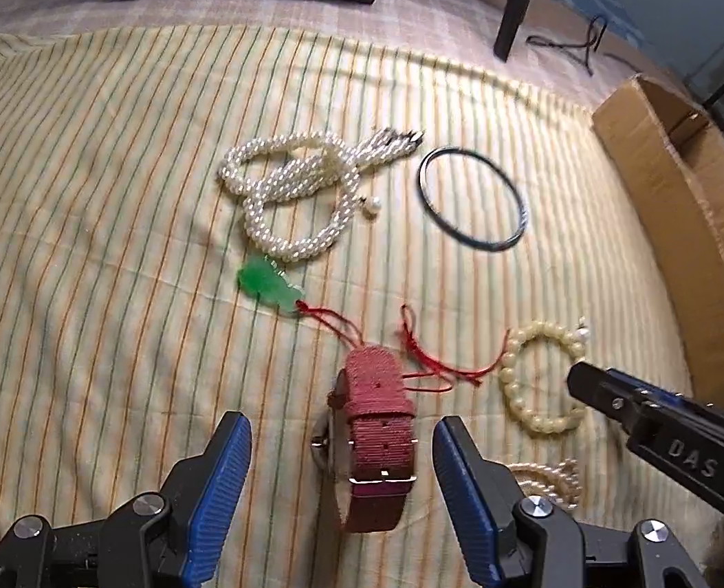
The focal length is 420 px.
true distance the spot at pixel (698, 343) to the spot at pixel (666, 259) (centimeters): 7
the spot at pixel (604, 109)–the spot at pixel (694, 268) distance (centimeters): 15
the spot at pixel (604, 109) observed depth (centimeters): 29
range to the spot at pixel (286, 274) (centimeters): 19
the spot at pixel (35, 146) depth value (centimeters): 17
the spot at pixel (278, 125) depth value (centimeters): 22
depth reading for the spot at pixel (694, 268) (centimeters): 22
